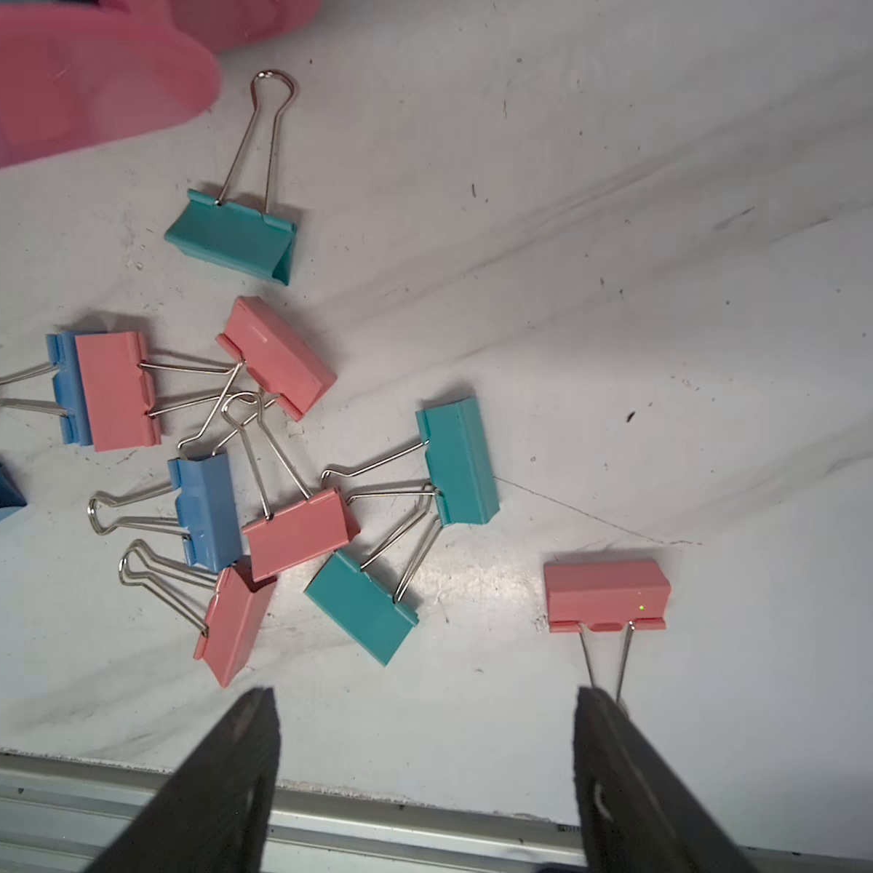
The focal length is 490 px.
Please say which is closer to the gripper's fingertips: the teal binder clip near [227, 234] or the salmon-pink clip near [295, 535]. Format: JSON Answer: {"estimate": "salmon-pink clip"}
Horizontally in the image, which side of the pink clip near [261, 340] is the gripper on? Format: JSON Answer: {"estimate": "right"}
In this photo, which way must the salmon-pink clip near [295, 535] travel vertically to reach the pink clip near [261, 340]: up or down? Format: JSON Answer: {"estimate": "up"}
